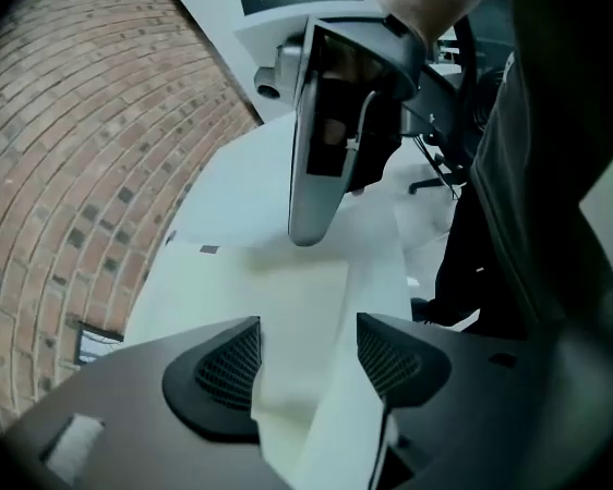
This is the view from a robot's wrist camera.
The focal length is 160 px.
> Which has more distance from the camera: pixel x=431, y=117 or pixel x=367, y=268?
Pixel x=367, y=268.
> Estimate how far pixel x=184, y=205 lies from pixel x=375, y=205 in the physical scene.
About 56.9 centimeters.
> Estimate how far from the lens pixel x=398, y=254 is.
About 15.5 centimeters.
> Which object, pixel x=299, y=190 or pixel x=422, y=183, has more distance to the camera?
Pixel x=422, y=183.
> For pixel x=184, y=205 and pixel x=375, y=205, whose distance to the camera is larger?
Pixel x=184, y=205.
> distance pixel x=299, y=190 and pixel x=431, y=117
About 11.9 centimeters.
